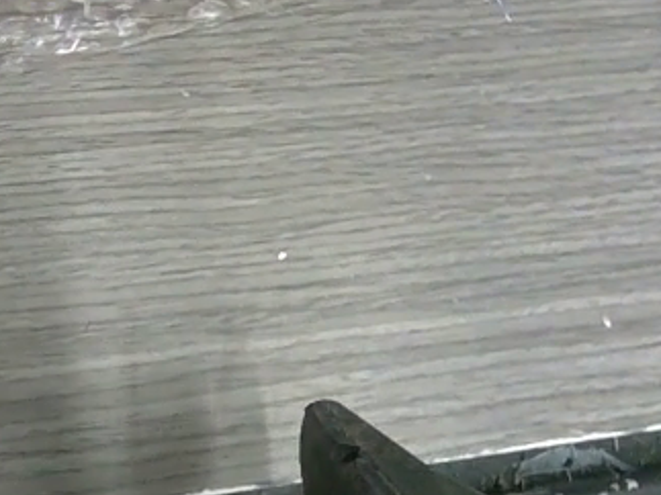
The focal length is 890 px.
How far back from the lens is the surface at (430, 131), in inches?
8.0 in.
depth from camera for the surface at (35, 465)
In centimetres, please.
16.1 cm.
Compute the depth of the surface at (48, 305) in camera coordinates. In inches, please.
6.6 in.
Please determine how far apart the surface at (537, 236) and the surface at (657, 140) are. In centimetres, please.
4.0 cm.
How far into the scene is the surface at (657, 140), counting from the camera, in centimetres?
22.5 cm.
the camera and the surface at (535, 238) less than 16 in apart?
Yes.
